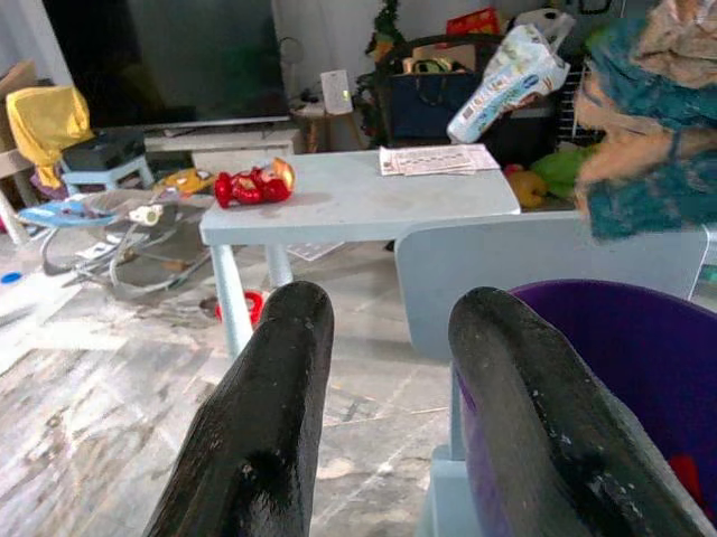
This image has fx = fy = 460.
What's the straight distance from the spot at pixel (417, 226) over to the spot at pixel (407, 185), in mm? 574
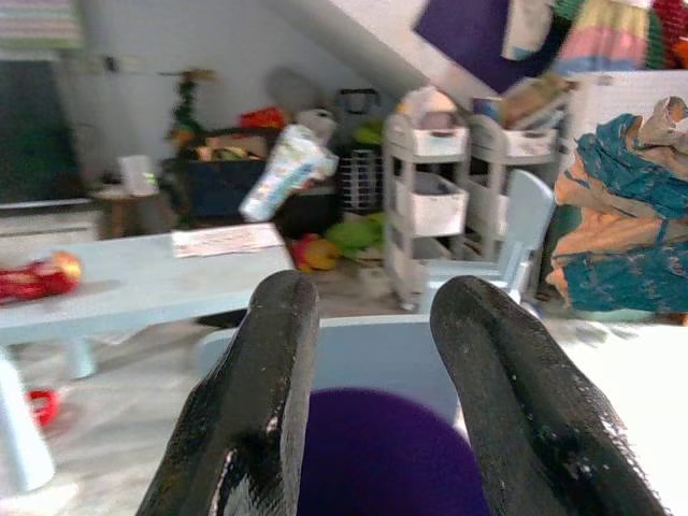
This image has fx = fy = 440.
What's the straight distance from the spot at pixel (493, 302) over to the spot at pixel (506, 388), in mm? 20
